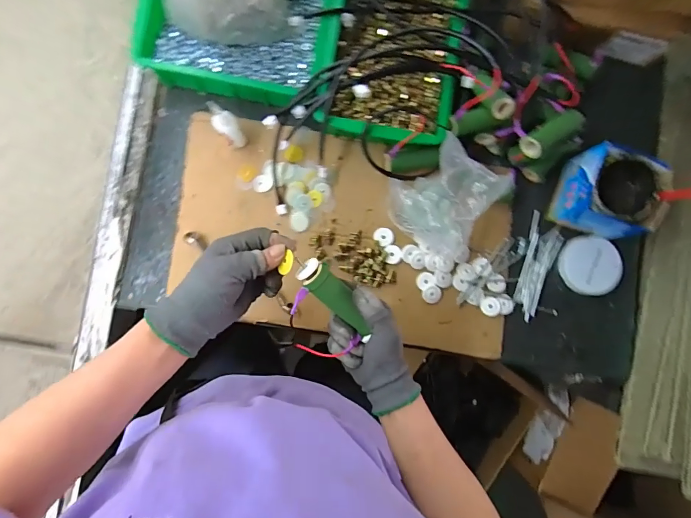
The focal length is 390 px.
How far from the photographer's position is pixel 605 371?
0.605 meters

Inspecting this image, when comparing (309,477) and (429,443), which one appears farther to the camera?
(429,443)

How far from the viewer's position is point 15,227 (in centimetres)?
57.0

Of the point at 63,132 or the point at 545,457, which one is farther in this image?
the point at 545,457

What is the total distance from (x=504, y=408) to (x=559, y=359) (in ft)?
2.132

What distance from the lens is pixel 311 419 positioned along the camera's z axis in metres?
0.364

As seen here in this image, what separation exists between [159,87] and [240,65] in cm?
13.9

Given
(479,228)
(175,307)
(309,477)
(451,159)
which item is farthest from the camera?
(479,228)

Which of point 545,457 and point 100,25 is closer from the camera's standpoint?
point 100,25

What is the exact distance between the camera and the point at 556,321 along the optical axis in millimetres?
591

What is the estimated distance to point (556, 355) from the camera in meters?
0.591

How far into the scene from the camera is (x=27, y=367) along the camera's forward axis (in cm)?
57.3

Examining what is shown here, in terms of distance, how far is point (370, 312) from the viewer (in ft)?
1.286

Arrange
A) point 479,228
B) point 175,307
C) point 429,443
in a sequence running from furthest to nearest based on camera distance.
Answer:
point 479,228 > point 429,443 > point 175,307

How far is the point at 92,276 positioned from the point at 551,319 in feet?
2.235

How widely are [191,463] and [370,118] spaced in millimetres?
454

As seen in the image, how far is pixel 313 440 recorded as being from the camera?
327 mm

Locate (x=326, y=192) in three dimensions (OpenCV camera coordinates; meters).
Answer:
(-0.027, -0.097, 0.574)

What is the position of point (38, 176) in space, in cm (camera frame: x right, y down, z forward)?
(-44.6, -12.0, 57.1)

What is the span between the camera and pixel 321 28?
0.529 m

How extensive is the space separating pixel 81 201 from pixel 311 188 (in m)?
0.335

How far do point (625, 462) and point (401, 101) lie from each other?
0.637 metres

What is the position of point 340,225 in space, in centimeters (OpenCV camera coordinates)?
(-0.8, -4.9, 57.9)
